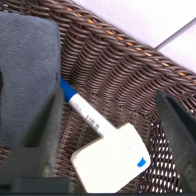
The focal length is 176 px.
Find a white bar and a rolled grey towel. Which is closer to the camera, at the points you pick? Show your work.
White bar: pixel (109, 161), depth ≈ 20.6 cm
Rolled grey towel: pixel (26, 71), depth ≈ 14.9 cm
Compare the depths: 14.9 < 20.6
Closer: rolled grey towel
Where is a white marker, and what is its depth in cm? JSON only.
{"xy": [87, 113], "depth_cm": 21.3}
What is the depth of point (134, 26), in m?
0.160
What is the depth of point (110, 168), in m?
0.205
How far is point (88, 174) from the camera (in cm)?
19.7
